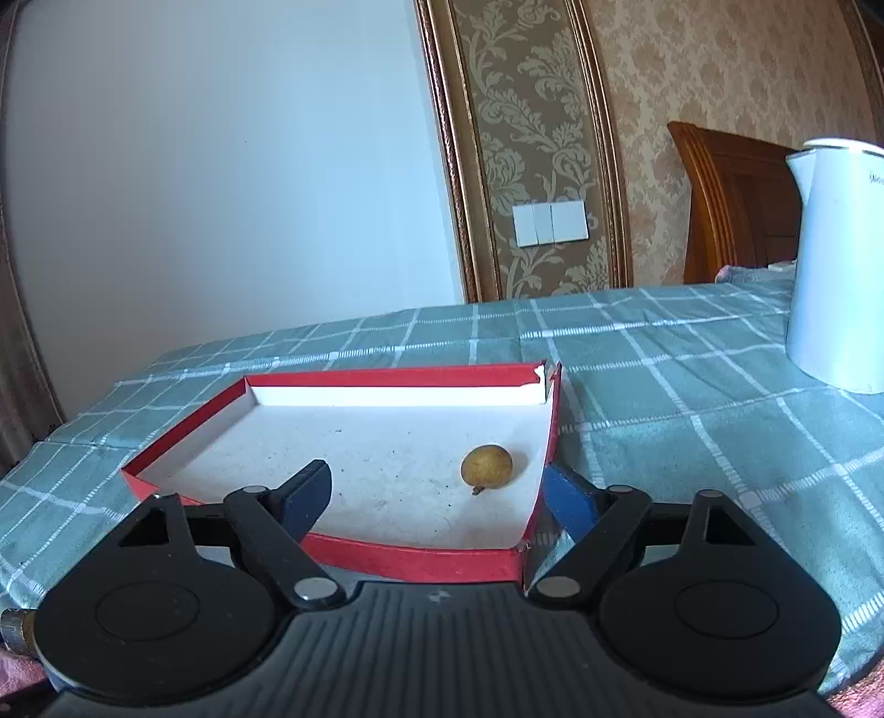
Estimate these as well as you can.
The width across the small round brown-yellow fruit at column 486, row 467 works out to 31 mm.
